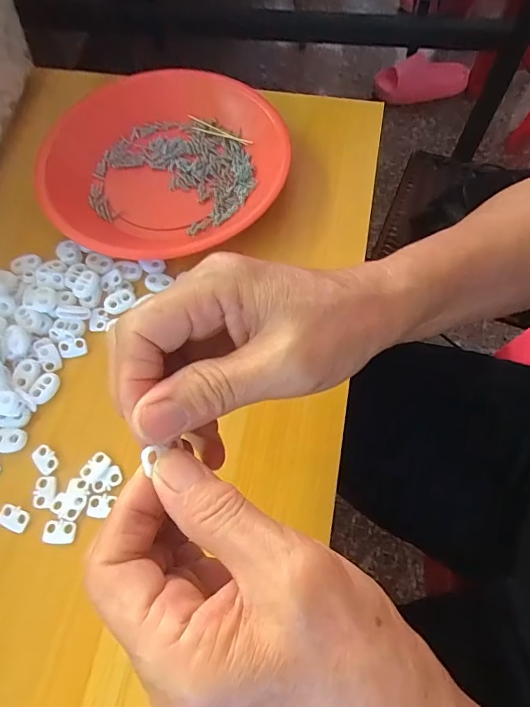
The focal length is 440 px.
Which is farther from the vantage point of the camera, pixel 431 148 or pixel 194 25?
pixel 194 25

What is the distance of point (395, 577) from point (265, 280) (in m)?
0.703

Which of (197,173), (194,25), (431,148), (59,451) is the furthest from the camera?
(194,25)

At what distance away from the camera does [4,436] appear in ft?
0.914

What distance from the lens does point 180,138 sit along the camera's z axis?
37.8 cm

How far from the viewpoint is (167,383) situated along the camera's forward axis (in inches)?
6.63

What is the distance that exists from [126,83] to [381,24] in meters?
0.345

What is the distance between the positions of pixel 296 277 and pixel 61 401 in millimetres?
196

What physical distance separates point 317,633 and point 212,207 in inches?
11.90

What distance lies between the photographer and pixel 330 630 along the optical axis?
13.3cm

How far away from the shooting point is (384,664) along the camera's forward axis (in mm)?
134

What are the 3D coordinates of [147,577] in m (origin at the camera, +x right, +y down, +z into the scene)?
(-0.039, 0.075, 0.147)

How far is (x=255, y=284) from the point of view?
17.2 centimetres

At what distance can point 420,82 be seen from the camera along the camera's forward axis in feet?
3.702

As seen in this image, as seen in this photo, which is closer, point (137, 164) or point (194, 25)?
point (137, 164)

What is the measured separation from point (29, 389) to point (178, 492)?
0.181m

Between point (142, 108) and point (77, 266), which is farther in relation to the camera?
point (142, 108)

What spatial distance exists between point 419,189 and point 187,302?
0.536 m

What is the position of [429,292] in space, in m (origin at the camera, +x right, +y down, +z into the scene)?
(0.078, -0.029, 0.208)

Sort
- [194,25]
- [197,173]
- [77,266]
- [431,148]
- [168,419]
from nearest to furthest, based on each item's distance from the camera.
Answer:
1. [168,419]
2. [77,266]
3. [197,173]
4. [431,148]
5. [194,25]

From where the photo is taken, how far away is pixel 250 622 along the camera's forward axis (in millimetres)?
138

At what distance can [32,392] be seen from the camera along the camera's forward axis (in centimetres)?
28.9

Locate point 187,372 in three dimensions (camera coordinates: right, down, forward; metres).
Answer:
(-0.030, 0.008, 0.171)
